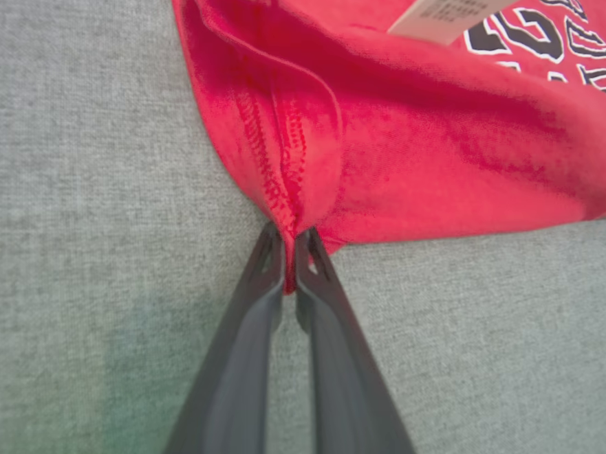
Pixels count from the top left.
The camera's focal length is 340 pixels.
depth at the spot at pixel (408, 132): 0.118 meters
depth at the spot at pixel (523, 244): 0.149 meters
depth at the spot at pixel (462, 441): 0.123 meters
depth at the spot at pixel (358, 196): 0.113 meters
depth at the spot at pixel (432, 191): 0.126 meters
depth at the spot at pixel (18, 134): 0.080 meters
